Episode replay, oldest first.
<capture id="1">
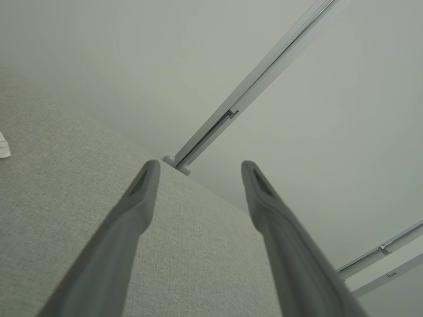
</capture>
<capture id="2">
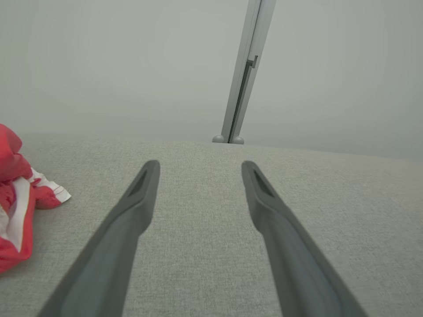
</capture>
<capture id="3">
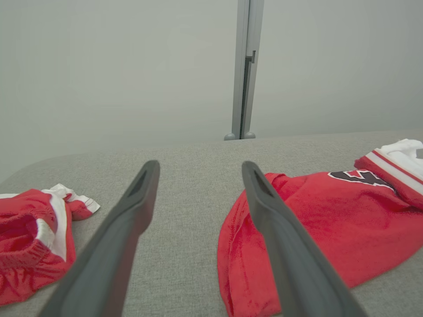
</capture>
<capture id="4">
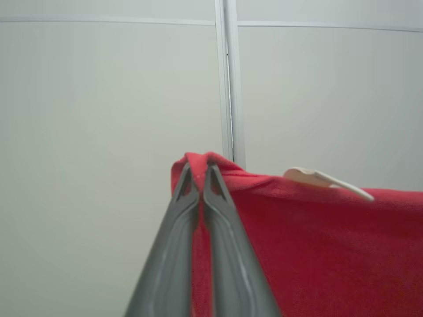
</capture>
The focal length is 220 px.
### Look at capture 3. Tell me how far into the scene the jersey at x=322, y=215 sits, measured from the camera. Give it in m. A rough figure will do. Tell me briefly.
Around 0.23 m.

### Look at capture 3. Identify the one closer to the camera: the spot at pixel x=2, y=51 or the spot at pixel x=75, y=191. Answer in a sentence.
The spot at pixel x=75, y=191 is closer to the camera.

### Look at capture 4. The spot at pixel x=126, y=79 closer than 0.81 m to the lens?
yes

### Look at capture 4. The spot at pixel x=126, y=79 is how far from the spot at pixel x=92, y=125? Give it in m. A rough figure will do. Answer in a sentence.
They're about 0.18 m apart.

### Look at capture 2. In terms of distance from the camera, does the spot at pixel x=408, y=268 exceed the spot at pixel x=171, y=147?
no

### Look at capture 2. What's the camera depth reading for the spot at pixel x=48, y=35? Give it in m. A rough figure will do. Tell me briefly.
0.50 m or so.

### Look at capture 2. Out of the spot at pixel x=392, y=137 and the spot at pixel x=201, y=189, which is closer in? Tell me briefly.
Should be the spot at pixel x=201, y=189.

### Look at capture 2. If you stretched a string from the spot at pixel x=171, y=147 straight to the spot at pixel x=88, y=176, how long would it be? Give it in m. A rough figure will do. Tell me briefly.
Just about 0.15 m.

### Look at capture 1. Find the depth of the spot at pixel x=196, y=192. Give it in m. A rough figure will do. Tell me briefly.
Estimated at 0.44 m.

